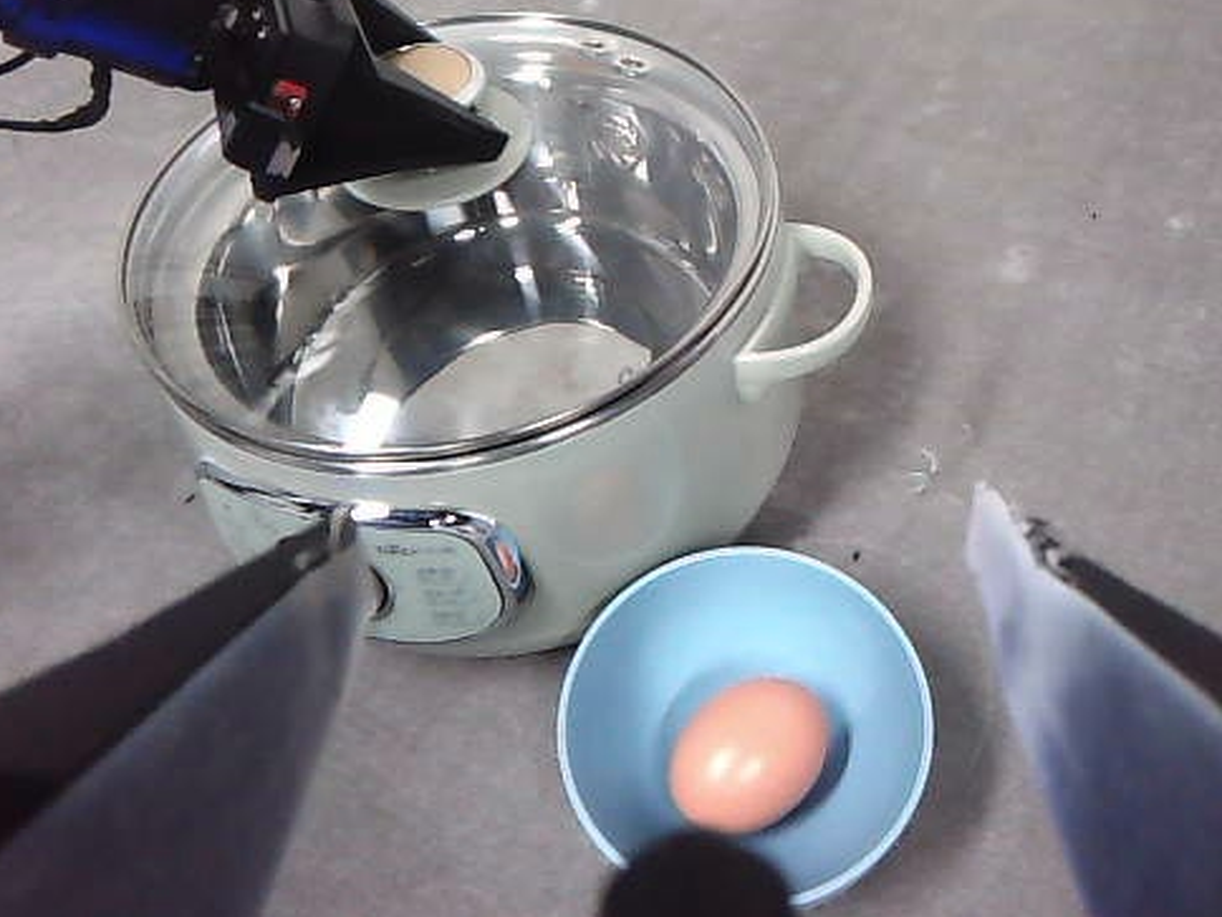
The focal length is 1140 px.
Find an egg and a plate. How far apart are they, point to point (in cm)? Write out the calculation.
Egg: at (753, 754), depth ≈ 37.4 cm
Plate: at (612, 688), depth ≈ 39.7 cm
Offset in the image plane ≈ 5.0 cm
Depth offset = 39.7 - 37.4 = 2.3 cm
Distance = sqrt(offset in the image plane^2 + depth offset^2) = sqrt(5.0^2 + 2.3^2) = 5.5 cm
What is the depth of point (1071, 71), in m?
0.659
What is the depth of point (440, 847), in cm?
39.9
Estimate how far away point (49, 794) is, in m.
0.073
